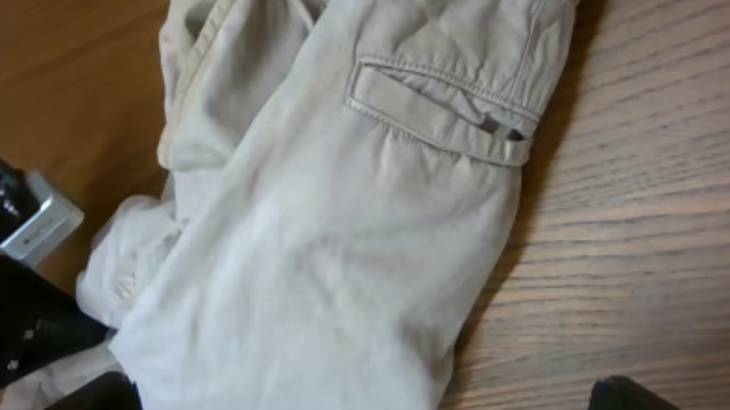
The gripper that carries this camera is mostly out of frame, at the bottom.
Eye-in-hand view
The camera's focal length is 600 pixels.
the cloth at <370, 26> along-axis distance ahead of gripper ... 15.5 centimeters
